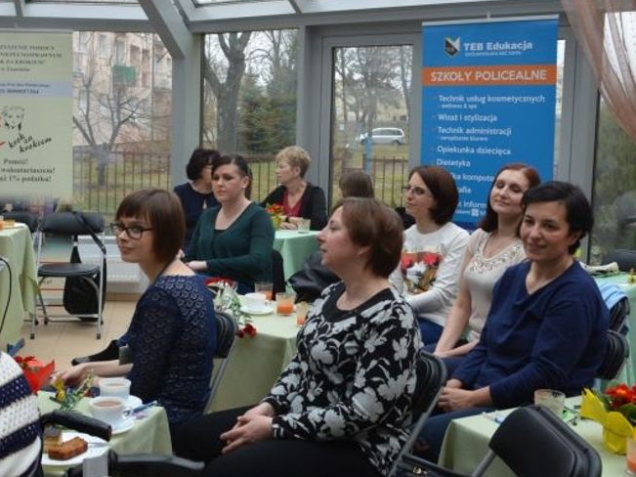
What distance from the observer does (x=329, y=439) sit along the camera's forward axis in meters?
2.54

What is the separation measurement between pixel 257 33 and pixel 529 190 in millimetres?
4497

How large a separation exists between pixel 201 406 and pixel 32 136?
15.5ft

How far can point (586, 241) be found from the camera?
585 cm

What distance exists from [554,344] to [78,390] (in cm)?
147

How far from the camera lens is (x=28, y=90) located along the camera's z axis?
22.9ft

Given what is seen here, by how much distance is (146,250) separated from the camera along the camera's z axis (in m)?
2.85

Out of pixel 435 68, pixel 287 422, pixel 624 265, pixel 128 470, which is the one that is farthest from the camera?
pixel 435 68

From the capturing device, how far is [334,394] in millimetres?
2573

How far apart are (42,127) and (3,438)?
571cm

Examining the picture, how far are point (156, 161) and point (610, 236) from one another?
380 cm

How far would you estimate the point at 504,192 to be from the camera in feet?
12.7

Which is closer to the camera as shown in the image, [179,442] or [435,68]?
[179,442]

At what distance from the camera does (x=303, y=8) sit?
6.85m

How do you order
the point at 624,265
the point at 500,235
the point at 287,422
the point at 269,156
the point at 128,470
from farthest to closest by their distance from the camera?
1. the point at 269,156
2. the point at 624,265
3. the point at 500,235
4. the point at 287,422
5. the point at 128,470

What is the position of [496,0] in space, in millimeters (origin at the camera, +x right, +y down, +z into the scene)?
(1139, -1521, 5875)

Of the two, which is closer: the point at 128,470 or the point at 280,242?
the point at 128,470

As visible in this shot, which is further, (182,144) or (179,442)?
(182,144)

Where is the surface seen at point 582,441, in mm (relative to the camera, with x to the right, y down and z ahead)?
(572, 439, 2026)

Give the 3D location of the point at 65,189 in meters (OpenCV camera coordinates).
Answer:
(-1.98, -0.39, 7.07)

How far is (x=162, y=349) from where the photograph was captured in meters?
2.67

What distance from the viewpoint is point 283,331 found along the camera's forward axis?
362cm

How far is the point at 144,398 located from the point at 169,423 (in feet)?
0.40
